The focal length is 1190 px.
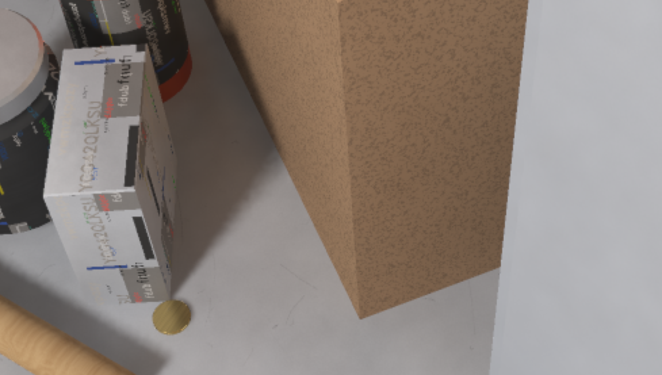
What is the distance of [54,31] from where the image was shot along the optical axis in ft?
2.399

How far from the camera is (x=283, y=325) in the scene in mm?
597

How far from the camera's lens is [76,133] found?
0.554 m

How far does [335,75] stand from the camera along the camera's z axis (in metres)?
0.463

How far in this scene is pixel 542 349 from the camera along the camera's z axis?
0.492 meters

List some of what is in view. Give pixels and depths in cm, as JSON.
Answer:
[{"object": "box", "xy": [113, 175], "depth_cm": 53.8}]

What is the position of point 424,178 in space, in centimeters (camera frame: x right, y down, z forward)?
(4.1, -0.4, 52.4)

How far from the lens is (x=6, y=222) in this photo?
24.56 inches

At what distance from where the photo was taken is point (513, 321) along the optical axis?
49.9cm

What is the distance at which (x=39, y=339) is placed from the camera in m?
0.570

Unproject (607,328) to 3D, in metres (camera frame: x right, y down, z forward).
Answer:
(0.100, 0.051, 0.437)
